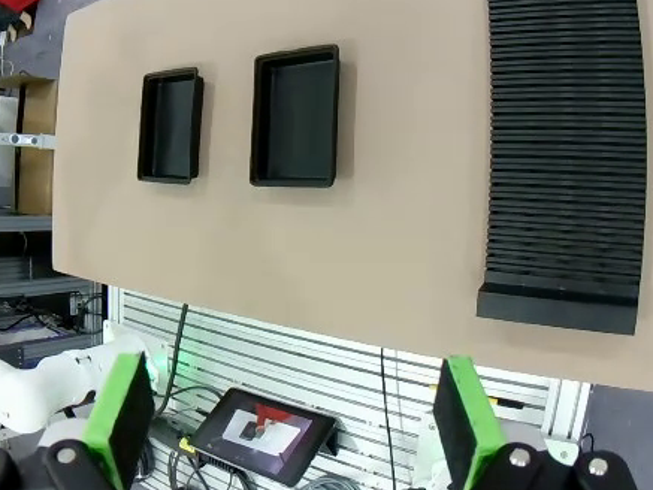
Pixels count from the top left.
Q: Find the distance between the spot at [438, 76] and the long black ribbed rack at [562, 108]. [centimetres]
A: 16.4 cm
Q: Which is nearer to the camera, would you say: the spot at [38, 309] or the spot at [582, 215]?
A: the spot at [582, 215]
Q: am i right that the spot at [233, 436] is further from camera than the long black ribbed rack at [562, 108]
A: yes
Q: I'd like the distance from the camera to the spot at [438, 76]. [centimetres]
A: 62.6 cm
